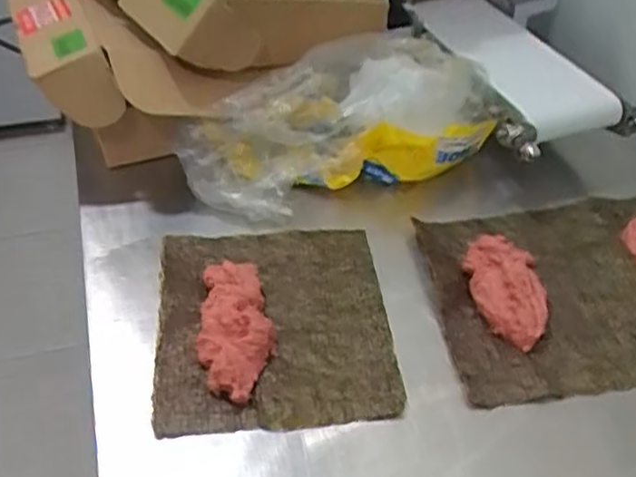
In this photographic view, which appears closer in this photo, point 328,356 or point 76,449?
point 328,356

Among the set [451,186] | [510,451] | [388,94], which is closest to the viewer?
[510,451]

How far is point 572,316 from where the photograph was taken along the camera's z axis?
1.865ft

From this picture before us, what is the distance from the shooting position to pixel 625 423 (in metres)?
0.511

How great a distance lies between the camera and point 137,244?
2.025 feet

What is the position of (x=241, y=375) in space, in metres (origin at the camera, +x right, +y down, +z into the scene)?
(-0.055, 0.100, 0.502)

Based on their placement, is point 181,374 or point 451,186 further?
point 451,186

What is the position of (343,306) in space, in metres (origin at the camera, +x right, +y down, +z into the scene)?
(0.021, 0.056, 0.570)

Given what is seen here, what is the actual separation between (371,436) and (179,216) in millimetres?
278

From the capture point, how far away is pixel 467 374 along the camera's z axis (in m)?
0.536

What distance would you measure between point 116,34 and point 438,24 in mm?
363

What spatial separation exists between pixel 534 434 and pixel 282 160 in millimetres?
314

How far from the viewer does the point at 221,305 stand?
1.750ft

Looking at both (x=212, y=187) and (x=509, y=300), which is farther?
(x=212, y=187)

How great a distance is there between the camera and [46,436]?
1415mm

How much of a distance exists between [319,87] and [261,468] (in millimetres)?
338

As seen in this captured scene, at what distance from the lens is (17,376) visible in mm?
1425

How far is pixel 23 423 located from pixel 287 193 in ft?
3.424

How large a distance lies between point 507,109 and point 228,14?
0.290m

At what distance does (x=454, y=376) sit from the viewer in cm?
53.6

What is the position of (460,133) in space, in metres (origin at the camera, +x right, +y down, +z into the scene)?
(0.133, -0.098, 0.648)

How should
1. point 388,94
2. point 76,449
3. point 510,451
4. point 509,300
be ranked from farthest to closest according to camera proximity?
1. point 76,449
2. point 388,94
3. point 509,300
4. point 510,451

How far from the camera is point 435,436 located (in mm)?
502
